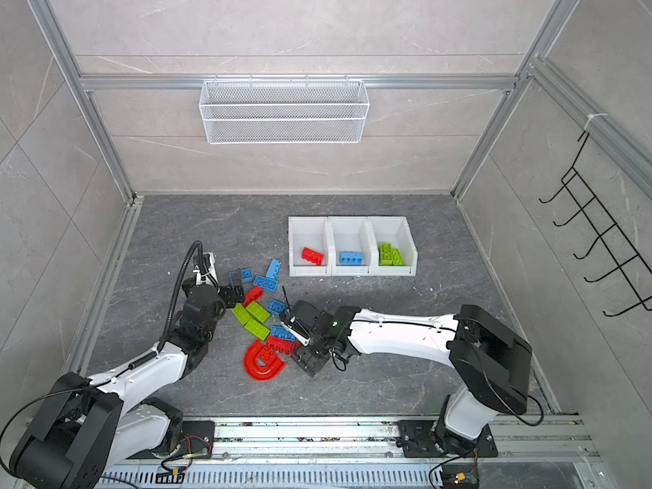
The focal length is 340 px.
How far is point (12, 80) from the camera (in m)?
0.724
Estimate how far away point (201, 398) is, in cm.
80.8
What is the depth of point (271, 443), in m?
0.762
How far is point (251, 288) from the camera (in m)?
0.976
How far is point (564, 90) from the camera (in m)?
0.782
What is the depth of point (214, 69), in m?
0.922
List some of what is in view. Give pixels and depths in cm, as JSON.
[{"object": "blue lego brick", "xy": [346, 257], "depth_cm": 103.6}, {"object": "green brick", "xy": [258, 312], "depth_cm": 92.9}, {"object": "aluminium base rail", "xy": [227, 452], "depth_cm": 73.9}, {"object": "green brick", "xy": [239, 311], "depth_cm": 93.6}, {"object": "blue brick studs down", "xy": [269, 285], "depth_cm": 97.6}, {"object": "white wire mesh basket", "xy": [344, 115], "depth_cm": 90.1}]
